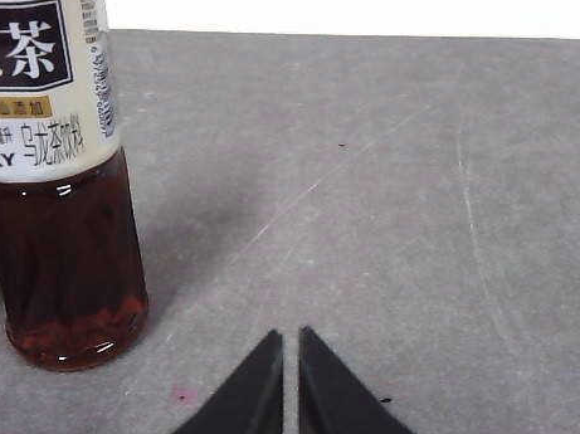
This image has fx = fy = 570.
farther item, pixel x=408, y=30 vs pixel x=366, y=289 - pixel x=408, y=30
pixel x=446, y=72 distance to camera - 597 mm
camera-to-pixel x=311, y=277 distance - 319 mm
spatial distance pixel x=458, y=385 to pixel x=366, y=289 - 72 mm
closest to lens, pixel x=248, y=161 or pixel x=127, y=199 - pixel x=127, y=199
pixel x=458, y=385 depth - 260 mm
